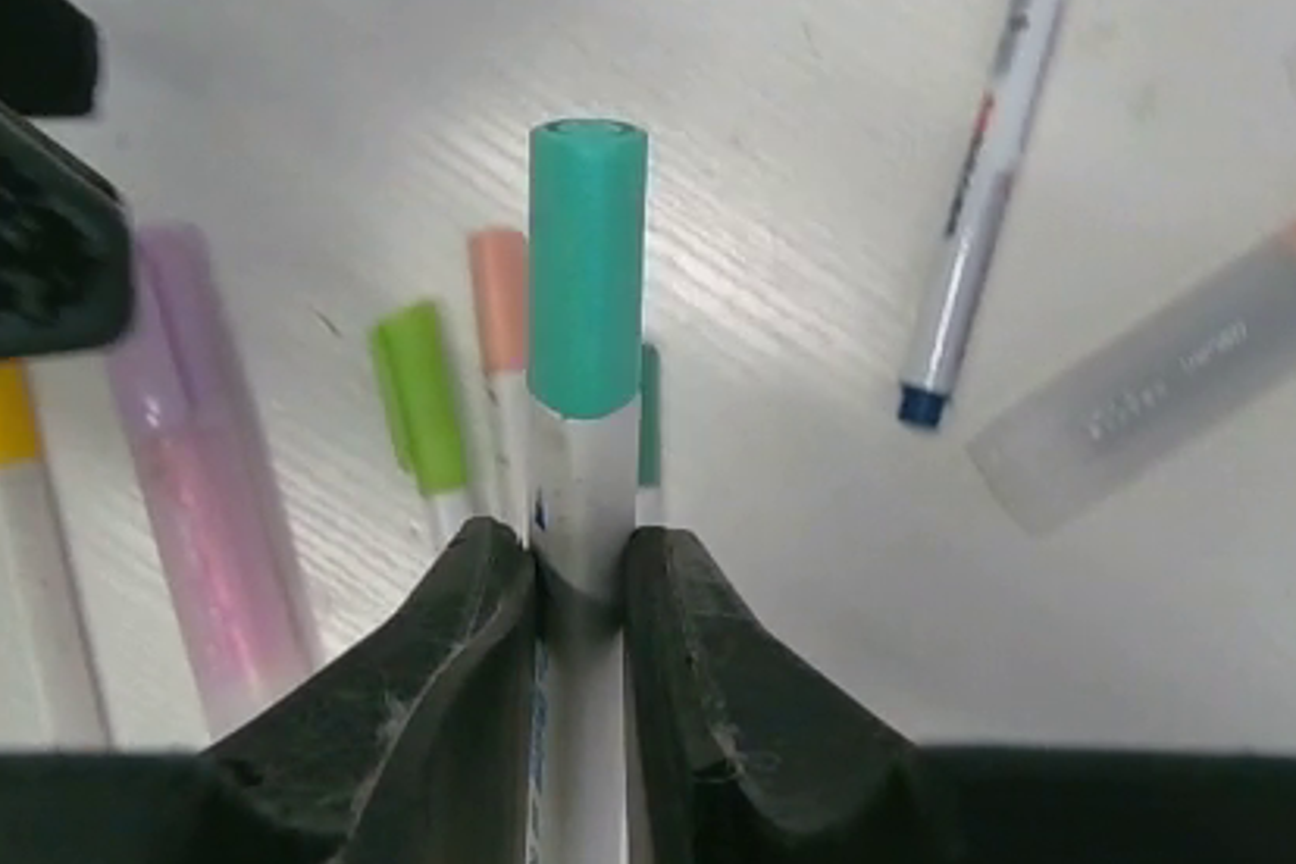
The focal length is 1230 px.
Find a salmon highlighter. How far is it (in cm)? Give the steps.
Position in the image: (1288, 298)
Edges: (1186, 295), (1254, 396)
Apparent size = sqrt((1254 - 1186)^2 + (396 - 295)^2) = 122 px
Real size: about 2.5 cm
Distance from the camera = focal length * real size / apparent size = 1230 * 2.5 / 122 = 25.2 cm
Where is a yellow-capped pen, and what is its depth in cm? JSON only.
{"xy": [1, 414], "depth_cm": 27.5}
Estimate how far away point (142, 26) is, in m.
0.277
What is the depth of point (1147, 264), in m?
0.252
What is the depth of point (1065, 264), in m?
0.254
